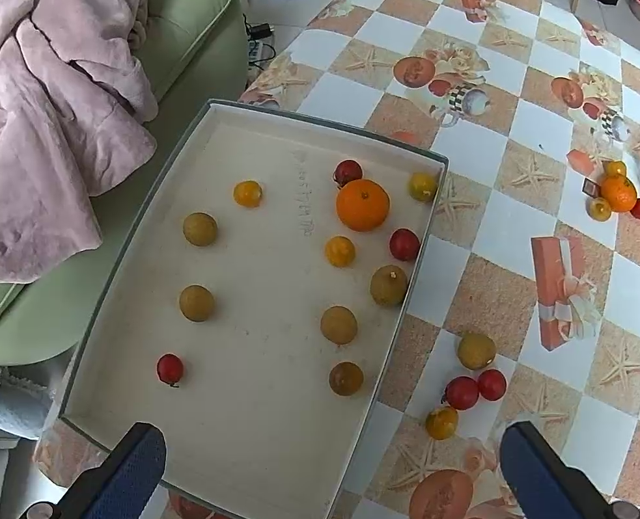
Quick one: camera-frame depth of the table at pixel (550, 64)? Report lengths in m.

Close to 0.374 m.

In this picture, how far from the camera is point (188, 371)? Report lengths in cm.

Depth: 27.2 cm.

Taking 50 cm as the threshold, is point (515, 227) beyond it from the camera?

no

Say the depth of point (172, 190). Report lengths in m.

0.316 m, roughly.

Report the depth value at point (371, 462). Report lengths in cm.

24.4 cm from the camera.

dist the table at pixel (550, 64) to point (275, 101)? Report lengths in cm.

My estimate is 31.9 cm.

